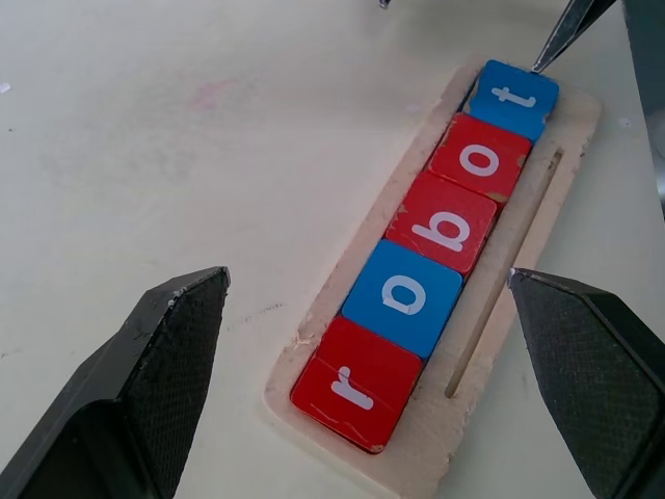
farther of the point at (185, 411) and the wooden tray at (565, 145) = wooden tray at (565, 145)
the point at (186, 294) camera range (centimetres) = 7.7
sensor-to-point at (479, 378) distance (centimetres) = 13.0
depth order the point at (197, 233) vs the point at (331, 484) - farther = point at (197, 233)
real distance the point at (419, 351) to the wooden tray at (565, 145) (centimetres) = 10.6
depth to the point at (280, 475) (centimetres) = 12.5
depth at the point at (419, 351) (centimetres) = 12.9
